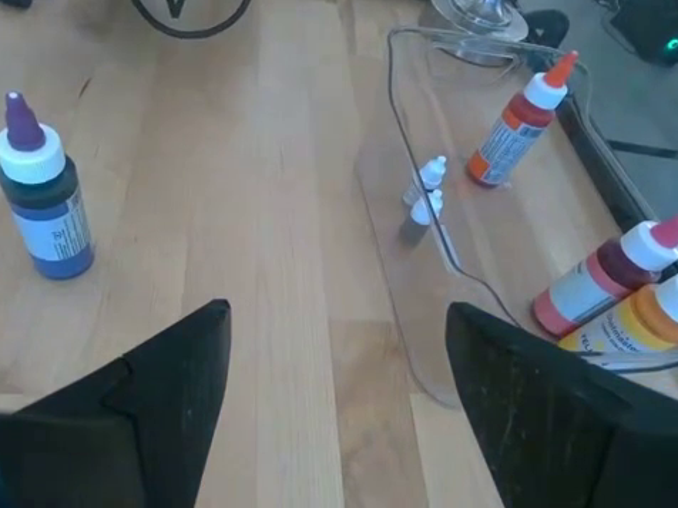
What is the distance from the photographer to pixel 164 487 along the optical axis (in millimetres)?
65

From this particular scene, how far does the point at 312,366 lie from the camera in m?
0.272

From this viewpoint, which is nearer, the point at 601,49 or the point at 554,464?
the point at 554,464

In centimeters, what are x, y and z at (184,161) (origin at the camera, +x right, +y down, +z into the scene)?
(-11.6, -6.9, 33.6)

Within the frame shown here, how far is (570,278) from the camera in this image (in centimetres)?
32.1

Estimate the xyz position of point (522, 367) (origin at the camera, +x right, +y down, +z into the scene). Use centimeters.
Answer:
(3.0, 1.9, 7.9)

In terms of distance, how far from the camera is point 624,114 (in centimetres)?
248.2

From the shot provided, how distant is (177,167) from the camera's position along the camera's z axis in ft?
1.087

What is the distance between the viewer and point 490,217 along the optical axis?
1.294 feet

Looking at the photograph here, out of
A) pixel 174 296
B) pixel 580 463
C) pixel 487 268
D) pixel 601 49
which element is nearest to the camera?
pixel 580 463

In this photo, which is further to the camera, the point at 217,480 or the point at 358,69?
the point at 358,69

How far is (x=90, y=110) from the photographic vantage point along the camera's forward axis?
0.339 m

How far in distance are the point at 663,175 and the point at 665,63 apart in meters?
1.238

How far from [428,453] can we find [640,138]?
262.5cm

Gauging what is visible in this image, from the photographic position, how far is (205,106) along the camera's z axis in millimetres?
378

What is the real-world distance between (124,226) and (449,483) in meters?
0.247
